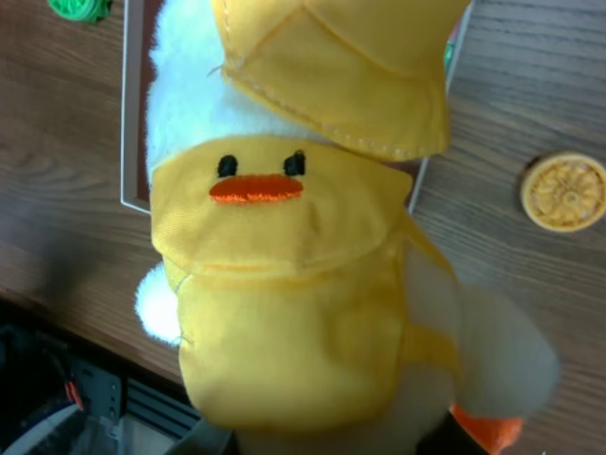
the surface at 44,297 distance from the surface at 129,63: 359 mm
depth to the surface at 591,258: 274 mm
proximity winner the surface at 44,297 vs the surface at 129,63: The surface at 129,63
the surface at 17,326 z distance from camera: 489 mm
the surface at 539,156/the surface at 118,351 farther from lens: The surface at 118,351
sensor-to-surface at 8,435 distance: 423 mm
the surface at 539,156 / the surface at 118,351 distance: 470 mm
